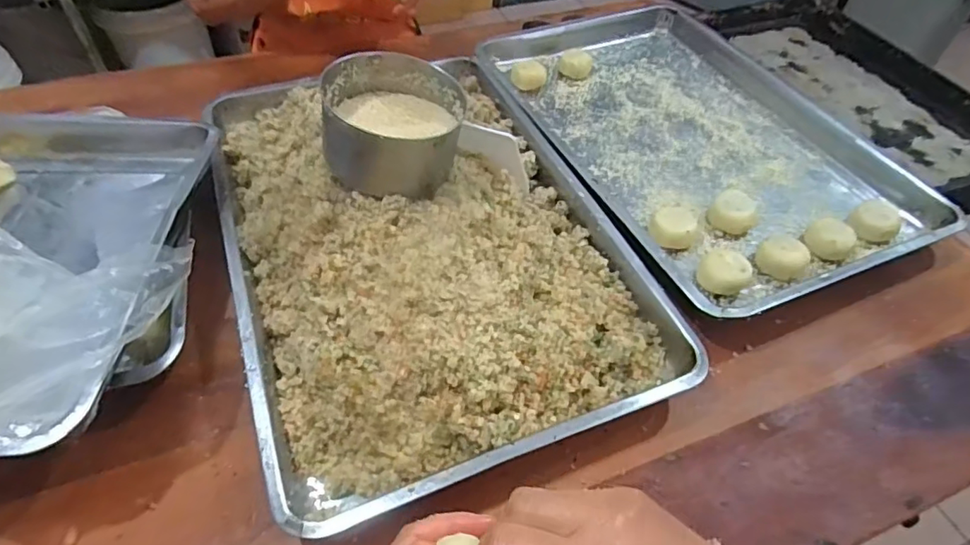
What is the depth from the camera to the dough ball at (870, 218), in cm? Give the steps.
Edge pixels: (846, 220), (901, 220)
Actual size across the view: about 6.7 cm
Size in the image = 901 - 846 = 55 px
Focal length: about 550 px
Depth = focal length * actual size / size in the image = 550 * 6.7 / 55 = 67.0 cm
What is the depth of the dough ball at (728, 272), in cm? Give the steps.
Edge pixels: (695, 272), (753, 272)
Actual size across the view: about 6.3 cm
Size in the image = 753 - 695 = 58 px
Depth = focal length * actual size / size in the image = 550 * 6.3 / 58 = 59.7 cm
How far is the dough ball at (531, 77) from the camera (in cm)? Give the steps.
Edge pixels: (509, 75), (547, 75)
Actual size across the view: about 5.9 cm
Size in the image = 547 - 509 = 38 px
Depth = focal length * actual size / size in the image = 550 * 5.9 / 38 = 85.4 cm
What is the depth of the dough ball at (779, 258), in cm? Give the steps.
Edge pixels: (754, 258), (811, 258)
Actual size across the view: about 6.4 cm
Size in the image = 811 - 754 = 57 px
Depth = focal length * actual size / size in the image = 550 * 6.4 / 57 = 61.8 cm
